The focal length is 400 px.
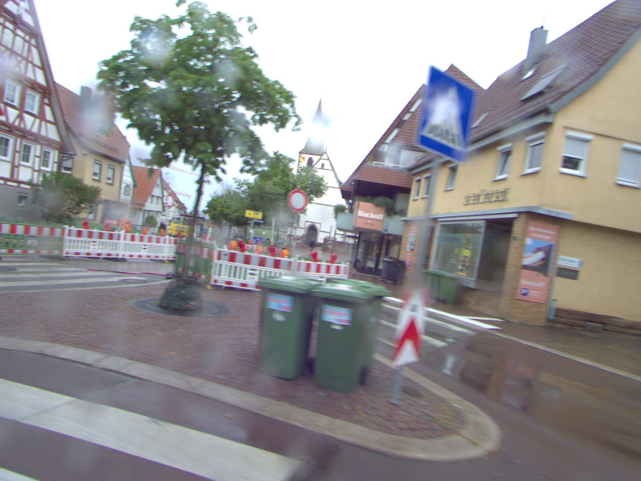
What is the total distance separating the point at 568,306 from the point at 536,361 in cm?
667

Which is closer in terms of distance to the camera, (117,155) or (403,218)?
(403,218)

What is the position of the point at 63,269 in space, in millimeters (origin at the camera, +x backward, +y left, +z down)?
(-11013, 7298, 788)

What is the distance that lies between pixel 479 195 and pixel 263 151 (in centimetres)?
1093

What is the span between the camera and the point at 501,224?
47.7 feet

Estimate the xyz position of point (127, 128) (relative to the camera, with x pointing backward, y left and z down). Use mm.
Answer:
(-7205, 3549, -1982)

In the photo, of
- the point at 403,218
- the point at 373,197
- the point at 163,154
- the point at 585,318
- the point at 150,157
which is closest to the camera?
the point at 163,154

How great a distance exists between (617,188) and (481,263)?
177 inches

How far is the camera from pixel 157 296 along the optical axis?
332 inches

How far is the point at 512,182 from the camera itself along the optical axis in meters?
13.7

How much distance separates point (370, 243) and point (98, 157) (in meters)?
21.9

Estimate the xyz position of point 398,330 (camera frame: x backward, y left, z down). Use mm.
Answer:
(-8489, -1660, 1857)

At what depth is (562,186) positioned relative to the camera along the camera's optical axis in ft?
40.0

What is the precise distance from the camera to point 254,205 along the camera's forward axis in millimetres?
31431

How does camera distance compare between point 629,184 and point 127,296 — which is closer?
point 127,296

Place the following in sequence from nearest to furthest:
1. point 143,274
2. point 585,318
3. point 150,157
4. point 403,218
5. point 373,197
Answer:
1. point 150,157
2. point 143,274
3. point 585,318
4. point 403,218
5. point 373,197

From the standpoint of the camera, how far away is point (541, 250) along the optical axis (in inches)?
487

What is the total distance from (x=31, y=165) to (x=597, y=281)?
27.2 metres

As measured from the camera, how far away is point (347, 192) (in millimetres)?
32735

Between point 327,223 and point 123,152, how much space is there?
152ft

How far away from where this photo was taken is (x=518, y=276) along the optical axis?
1232cm

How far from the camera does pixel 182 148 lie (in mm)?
7519

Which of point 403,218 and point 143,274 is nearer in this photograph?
point 143,274
